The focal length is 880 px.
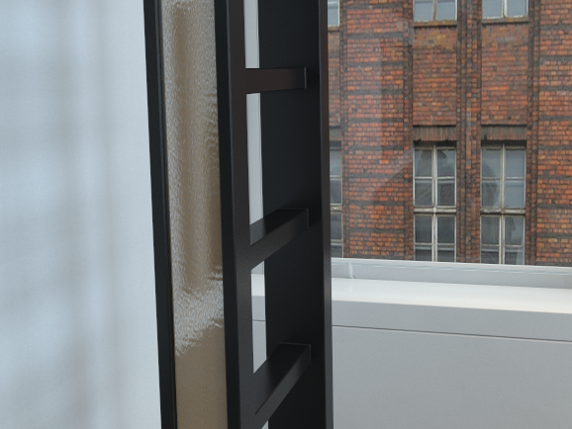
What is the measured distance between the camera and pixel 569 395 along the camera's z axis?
252 centimetres

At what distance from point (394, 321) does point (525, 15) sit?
1.00 metres

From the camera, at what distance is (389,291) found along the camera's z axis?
9.01ft

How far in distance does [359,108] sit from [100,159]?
116 centimetres

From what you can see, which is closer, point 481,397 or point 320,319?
point 320,319

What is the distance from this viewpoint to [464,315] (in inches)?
101

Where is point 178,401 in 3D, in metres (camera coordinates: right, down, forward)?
(-0.15, 0.27, 1.24)

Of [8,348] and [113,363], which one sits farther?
[113,363]

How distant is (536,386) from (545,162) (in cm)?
68

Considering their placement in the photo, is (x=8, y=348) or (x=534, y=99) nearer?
(x=8, y=348)

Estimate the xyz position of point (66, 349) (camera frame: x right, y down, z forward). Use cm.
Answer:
(-46, 28, 181)

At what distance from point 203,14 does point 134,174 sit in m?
1.01

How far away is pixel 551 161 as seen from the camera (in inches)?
108

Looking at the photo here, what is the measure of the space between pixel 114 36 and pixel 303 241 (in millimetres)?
691

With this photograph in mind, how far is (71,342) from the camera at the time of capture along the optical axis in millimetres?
1829

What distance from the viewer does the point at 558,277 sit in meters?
2.79

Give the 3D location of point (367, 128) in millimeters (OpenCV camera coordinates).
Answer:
(263, -279, 2877)

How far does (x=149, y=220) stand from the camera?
2.21m

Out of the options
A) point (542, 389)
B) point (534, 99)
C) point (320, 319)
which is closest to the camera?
point (320, 319)

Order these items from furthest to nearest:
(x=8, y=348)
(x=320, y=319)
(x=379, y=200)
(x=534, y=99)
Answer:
(x=379, y=200), (x=534, y=99), (x=320, y=319), (x=8, y=348)

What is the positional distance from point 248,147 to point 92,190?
114cm

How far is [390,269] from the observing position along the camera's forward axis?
9.59ft

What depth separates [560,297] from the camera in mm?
2652
